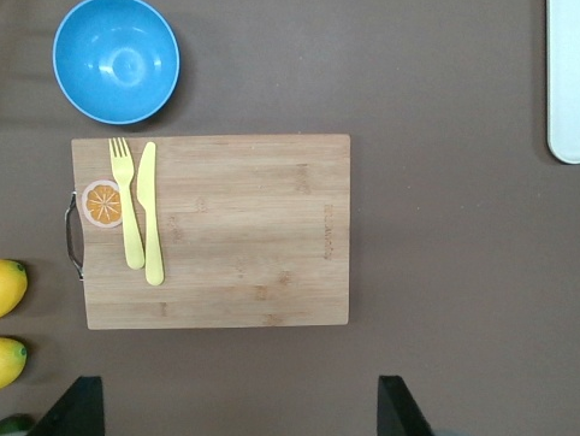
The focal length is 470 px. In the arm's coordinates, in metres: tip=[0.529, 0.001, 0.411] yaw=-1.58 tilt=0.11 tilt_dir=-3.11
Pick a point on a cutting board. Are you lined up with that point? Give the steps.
Cutting board: pixel (255, 205)
Spot straight below the gripper: (261, 197)
Gap right in the picture ≈ -0.006 m
Gap up in the picture ≈ -0.010 m
Picture right, in the arm's axes = (cos(yaw), sin(yaw)) = (cos(-1.58), sin(-1.58)) = (-0.009, -1.000)
Picture up, in the arm's axes = (-sin(yaw), cos(yaw)) = (1.000, -0.009)
Move = gap right × picture right + gap up × picture up = -0.006 × (-0.009, -1.000) + (-0.010) × (1.000, -0.009) = (-0.010, 0.006) m
Goal = tip + move = (0.529, 0.001) + (-0.010, 0.006) = (0.519, 0.007) m
Distance to move = √((-0.010)² + 0.006²) = 0.012 m
Lined up (within 0.02 m)? 0.012 < 0.02, so yes
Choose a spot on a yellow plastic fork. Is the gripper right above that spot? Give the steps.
Yellow plastic fork: pixel (120, 159)
Spot straight below the gripper: (261, 197)
Gap right in the picture ≈ -0.162 m
Gap up in the picture ≈ 0.049 m
Picture right, in the arm's axes = (cos(yaw), sin(yaw)) = (cos(-1.58), sin(-1.58)) = (-0.009, -1.000)
Picture up, in the arm's axes = (-sin(yaw), cos(yaw)) = (1.000, -0.009)
Move = gap right × picture right + gap up × picture up = -0.162 × (-0.009, -1.000) + 0.049 × (1.000, -0.009) = (0.050, 0.162) m
Goal = tip + move = (0.529, 0.001) + (0.050, 0.162) = (0.579, 0.163) m
Distance to move = √(0.050² + 0.162²) = 0.170 m
Lined up (within 0.02 m)? 0.170 ≥ 0.02, so no
